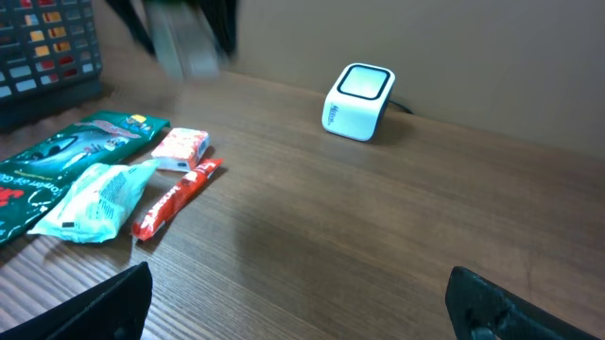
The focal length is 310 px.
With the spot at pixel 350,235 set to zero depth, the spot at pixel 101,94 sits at 26.2 cm.
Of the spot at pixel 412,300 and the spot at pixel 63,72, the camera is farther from the spot at pixel 63,72.
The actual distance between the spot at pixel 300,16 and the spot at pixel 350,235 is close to 46.5 cm.
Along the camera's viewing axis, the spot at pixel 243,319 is 24.9 cm out.
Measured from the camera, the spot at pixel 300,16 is 60.4 cm away.
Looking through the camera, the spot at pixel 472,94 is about 53.9 cm away.
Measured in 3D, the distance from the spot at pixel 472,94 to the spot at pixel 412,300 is 41.8 cm.
